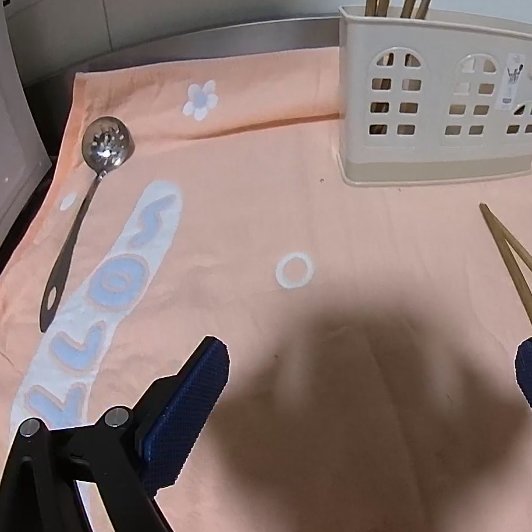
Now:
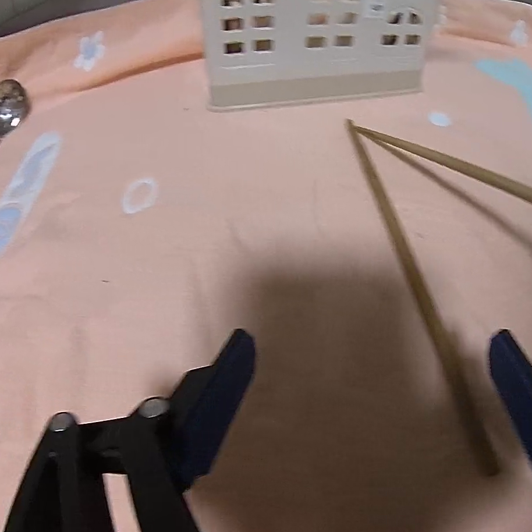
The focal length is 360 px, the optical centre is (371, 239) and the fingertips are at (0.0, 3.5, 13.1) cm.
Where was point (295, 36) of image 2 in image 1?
[436, 124]
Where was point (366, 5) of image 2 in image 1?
[498, 98]
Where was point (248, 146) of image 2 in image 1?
[395, 228]
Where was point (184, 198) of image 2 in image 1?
[343, 278]
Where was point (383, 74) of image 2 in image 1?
[504, 159]
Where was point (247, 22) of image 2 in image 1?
[394, 107]
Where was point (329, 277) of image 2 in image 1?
[489, 363]
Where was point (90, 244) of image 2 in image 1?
[247, 316]
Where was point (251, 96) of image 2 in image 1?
[389, 174]
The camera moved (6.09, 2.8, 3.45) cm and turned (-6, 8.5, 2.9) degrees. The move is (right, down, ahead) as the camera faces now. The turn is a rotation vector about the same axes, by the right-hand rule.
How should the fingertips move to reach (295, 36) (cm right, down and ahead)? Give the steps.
In image 1: (436, 124)
Lens distortion: too large to triangulate
Depth by eye ≈ 22.8 cm
Right of the camera ≈ -5.5 cm
Down from the camera ≈ -14.9 cm
Offset = (right, down, depth) − fingertips = (-5.5, -14.9, 22.8) − (0.0, 3.5, 13.1) = (-5.5, -18.4, 9.7) cm
Would closing now pinch that exact spot? no
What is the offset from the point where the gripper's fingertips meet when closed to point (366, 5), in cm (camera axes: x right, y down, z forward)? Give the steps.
In image 1: (498, 98)
Lens distortion: too large to triangulate
Depth by eye ≈ 22.5 cm
Right of the camera ≈ -0.4 cm
Down from the camera ≈ -17.3 cm
Offset = (right, down, depth) − fingertips = (-0.4, -17.3, 22.5) − (0.0, 3.5, 13.1) = (-0.4, -20.8, 9.4) cm
Would closing now pinch that exact spot? no
